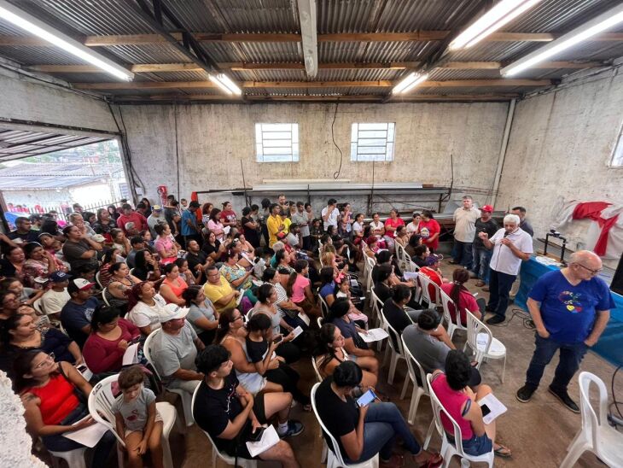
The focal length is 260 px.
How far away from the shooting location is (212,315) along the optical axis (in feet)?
10.6

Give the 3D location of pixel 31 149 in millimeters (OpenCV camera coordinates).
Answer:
(-9741, -2921, 8883)

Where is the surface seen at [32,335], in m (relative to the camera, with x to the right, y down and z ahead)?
(-2.55, 0.92, 2.33)

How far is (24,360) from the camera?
185 cm

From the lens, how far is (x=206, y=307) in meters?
3.15

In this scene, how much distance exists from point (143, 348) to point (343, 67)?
20.2ft

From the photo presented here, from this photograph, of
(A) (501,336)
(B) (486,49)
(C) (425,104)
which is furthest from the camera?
(C) (425,104)

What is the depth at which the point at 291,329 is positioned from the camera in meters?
3.46

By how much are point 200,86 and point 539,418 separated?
8781mm

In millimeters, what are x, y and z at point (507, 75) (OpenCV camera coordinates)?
(4214, -3406, 5500)

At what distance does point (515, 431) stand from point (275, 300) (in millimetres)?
2947

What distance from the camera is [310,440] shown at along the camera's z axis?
269cm

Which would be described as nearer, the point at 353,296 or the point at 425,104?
the point at 353,296

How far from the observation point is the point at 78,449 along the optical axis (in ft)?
6.75

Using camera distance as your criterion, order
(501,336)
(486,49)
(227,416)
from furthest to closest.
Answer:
(486,49) > (501,336) > (227,416)

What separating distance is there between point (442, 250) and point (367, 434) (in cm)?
685

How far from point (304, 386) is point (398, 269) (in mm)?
2680

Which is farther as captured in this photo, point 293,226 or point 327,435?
point 293,226

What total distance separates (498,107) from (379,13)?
7031mm

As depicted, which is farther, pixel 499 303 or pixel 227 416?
pixel 499 303

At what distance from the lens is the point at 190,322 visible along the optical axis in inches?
121

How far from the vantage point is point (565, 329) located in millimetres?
2727

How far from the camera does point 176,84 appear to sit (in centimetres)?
652
